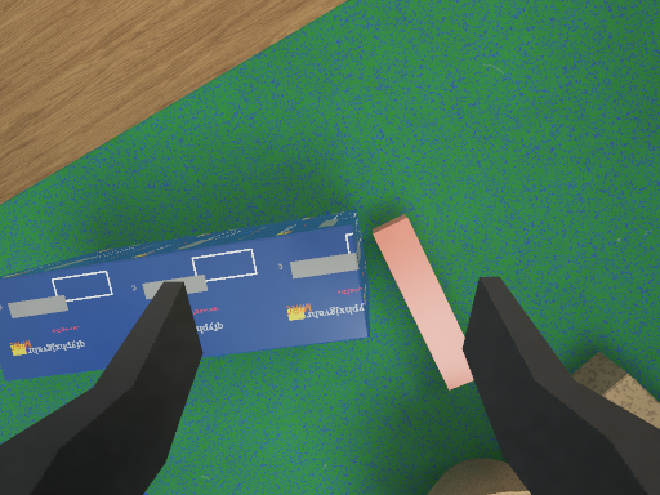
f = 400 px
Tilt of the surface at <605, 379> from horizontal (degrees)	90 degrees
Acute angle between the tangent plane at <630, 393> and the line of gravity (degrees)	90 degrees
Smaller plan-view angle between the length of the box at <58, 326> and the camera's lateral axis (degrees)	9 degrees
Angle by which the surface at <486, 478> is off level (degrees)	65 degrees
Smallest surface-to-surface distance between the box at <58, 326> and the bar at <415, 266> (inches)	0.3 inches
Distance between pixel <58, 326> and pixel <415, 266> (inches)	7.9 inches
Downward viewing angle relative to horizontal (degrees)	79 degrees
